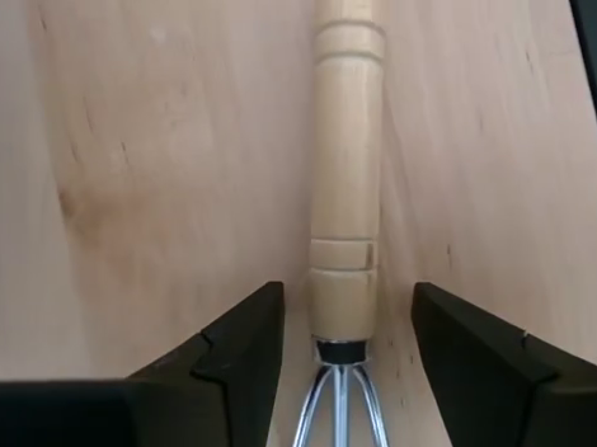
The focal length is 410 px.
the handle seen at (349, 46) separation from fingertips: 66 mm.
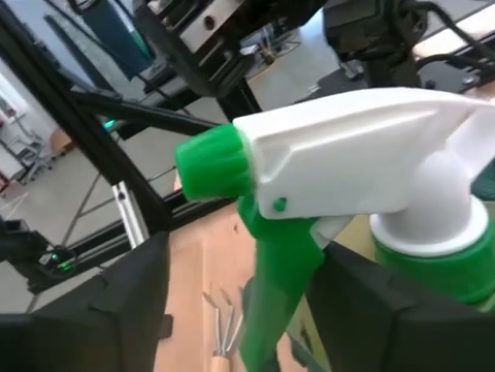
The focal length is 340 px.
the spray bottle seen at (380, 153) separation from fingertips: 52 mm.
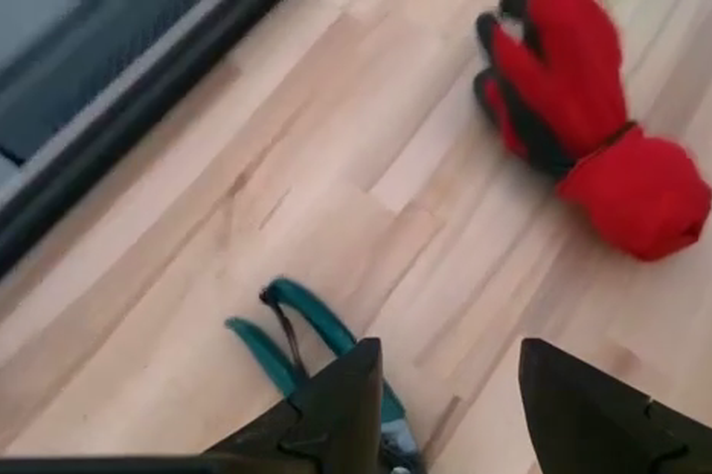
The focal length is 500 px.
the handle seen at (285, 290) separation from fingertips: 166 mm.
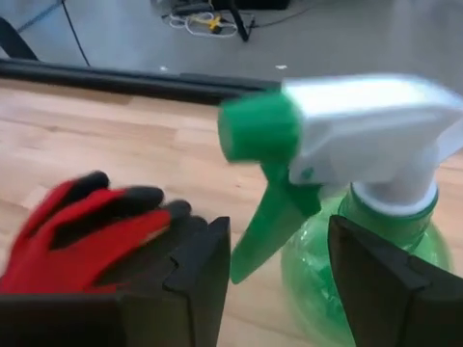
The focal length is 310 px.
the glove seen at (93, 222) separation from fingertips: 128 mm.
